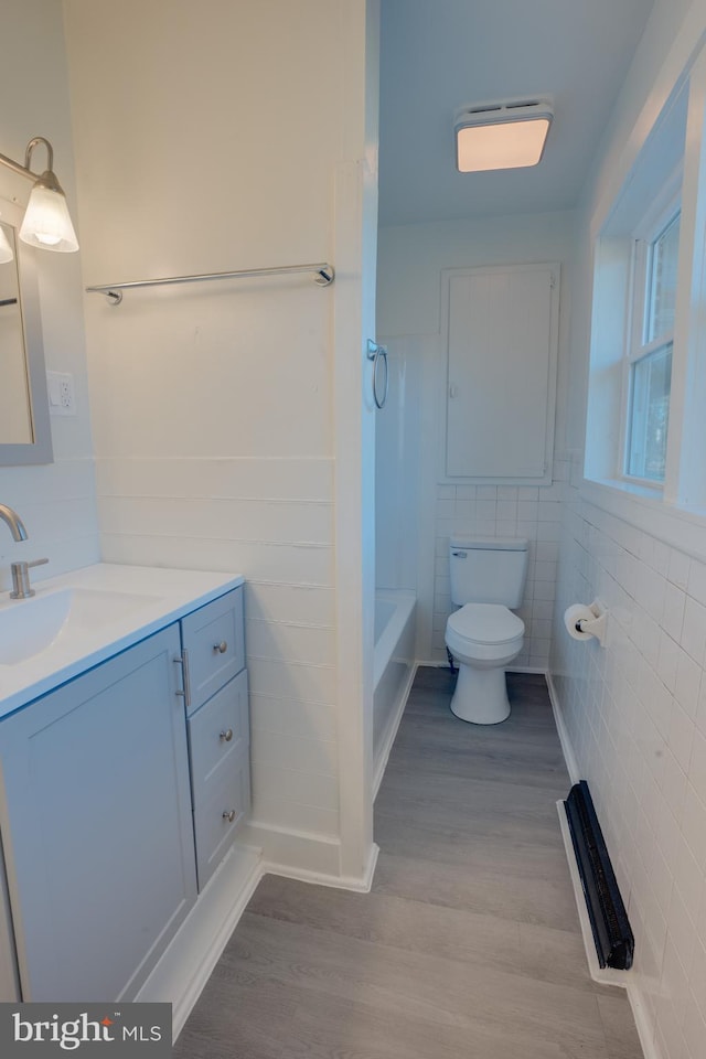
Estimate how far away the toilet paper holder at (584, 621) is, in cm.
174.1
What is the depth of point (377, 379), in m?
1.443
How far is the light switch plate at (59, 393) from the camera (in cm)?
148.1
